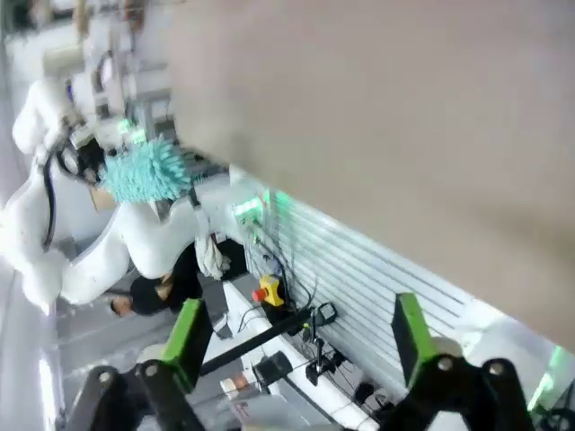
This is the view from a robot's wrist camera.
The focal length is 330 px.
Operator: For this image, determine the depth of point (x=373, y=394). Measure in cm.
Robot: about 73 centimetres
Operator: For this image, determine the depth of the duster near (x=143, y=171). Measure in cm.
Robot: about 54 centimetres
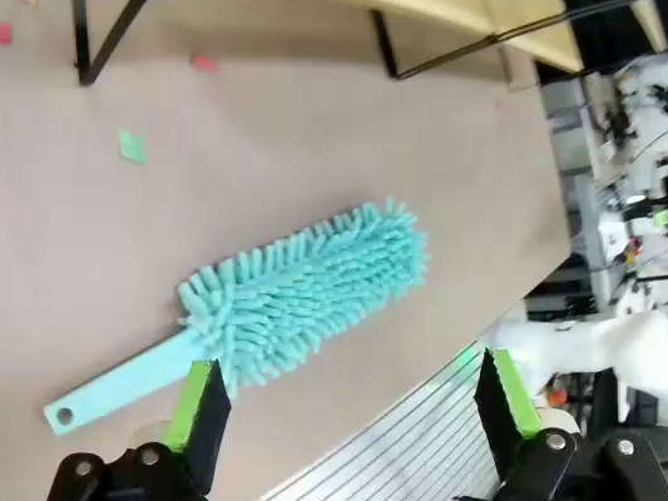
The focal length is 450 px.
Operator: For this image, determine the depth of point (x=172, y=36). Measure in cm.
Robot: about 37 centimetres
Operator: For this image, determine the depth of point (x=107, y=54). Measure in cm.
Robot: about 27 centimetres
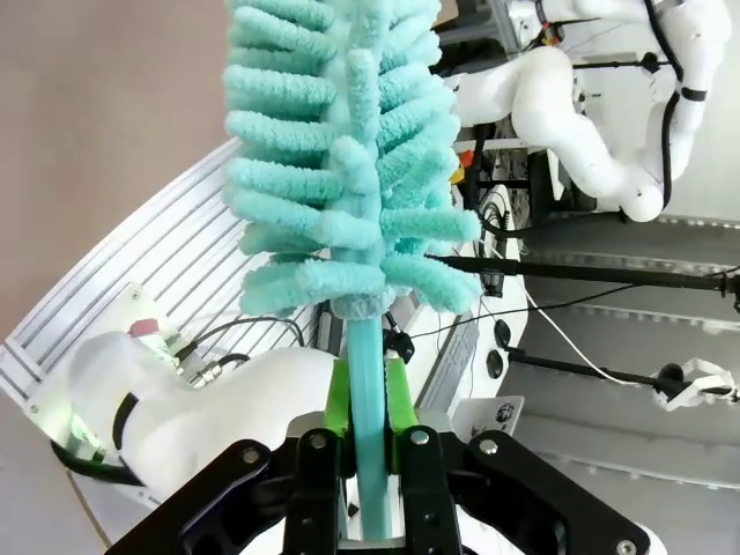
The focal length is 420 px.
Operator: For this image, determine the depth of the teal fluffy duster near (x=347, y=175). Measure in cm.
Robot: about 9 centimetres
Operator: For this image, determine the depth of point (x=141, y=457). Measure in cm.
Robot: about 30 centimetres
